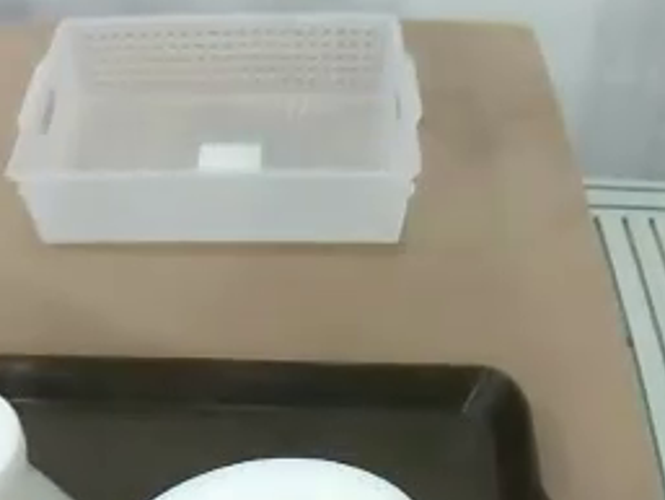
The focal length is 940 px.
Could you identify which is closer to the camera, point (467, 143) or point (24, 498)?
point (24, 498)

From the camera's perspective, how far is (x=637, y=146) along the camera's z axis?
5.824ft

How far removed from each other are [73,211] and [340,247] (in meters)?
0.193

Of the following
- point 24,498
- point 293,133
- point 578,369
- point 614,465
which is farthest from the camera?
point 293,133

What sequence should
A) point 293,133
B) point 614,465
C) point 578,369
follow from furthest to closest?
point 293,133, point 578,369, point 614,465

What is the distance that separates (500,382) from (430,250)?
14.6cm

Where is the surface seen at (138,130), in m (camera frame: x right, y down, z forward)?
(-0.160, -0.101, 0.770)

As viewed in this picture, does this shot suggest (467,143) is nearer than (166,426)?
No

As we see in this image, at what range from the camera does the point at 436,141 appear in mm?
775

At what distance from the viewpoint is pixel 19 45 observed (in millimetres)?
868

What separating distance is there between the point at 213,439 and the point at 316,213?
187 mm

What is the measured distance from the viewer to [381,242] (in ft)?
2.251

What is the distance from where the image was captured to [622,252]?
34.88 inches

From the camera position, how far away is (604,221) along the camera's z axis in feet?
3.007

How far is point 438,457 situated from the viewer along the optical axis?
1.813 feet

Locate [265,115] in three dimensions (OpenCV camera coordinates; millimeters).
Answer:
(-56, -115, 791)

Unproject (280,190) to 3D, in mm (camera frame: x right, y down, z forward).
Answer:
(-35, -41, 644)

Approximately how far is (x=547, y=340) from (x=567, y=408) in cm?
5.6

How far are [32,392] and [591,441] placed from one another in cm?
35.6

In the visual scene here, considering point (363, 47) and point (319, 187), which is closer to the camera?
point (319, 187)

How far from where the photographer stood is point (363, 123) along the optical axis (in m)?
0.786

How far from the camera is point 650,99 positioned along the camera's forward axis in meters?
1.700

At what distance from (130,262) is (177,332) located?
7.7 centimetres
